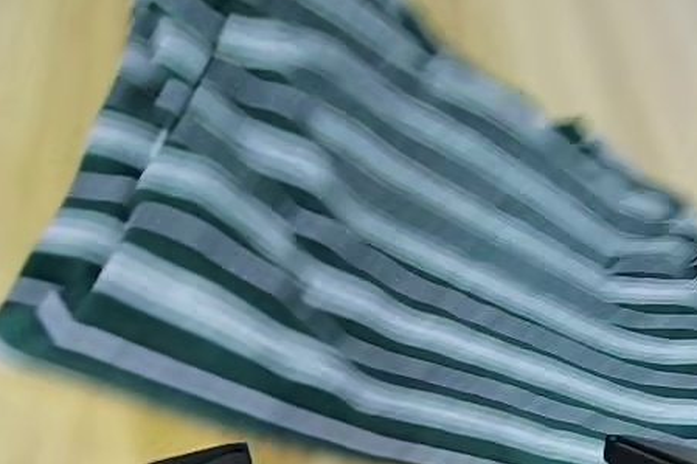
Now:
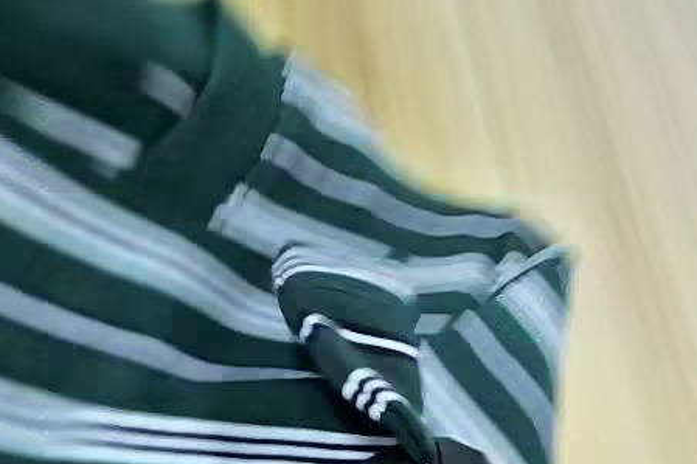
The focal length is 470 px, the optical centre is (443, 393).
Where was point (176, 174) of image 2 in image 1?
out of view
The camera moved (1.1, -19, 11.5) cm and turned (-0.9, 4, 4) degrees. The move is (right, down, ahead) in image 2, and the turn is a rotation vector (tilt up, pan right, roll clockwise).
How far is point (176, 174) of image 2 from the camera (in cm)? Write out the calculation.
In image 1: out of view, so can't triangulate
Depth by eye: about 12.7 cm
